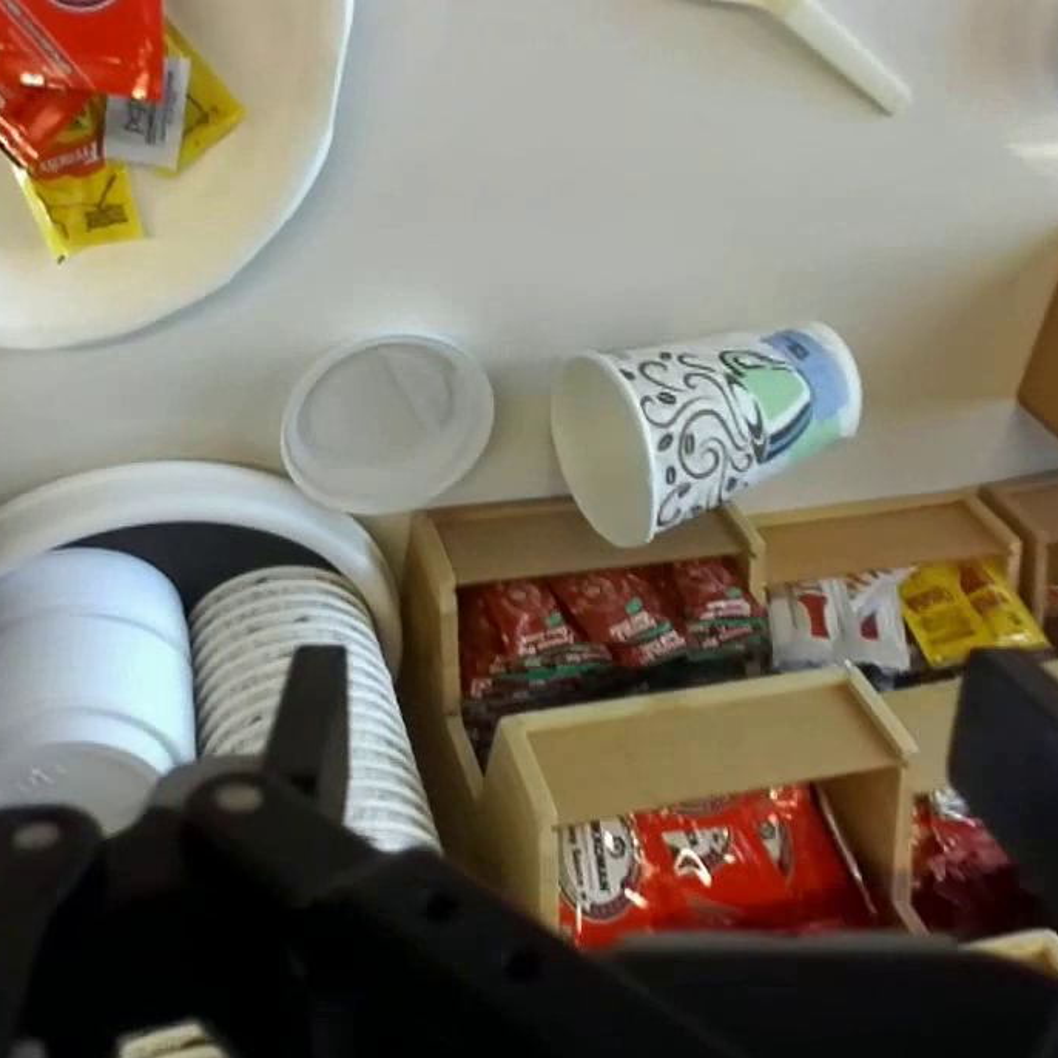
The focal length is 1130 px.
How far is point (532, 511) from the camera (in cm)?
54.9
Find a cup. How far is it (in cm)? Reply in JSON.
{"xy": [683, 418], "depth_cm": 46.3}
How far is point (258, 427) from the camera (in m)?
0.479
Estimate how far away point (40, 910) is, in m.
0.097
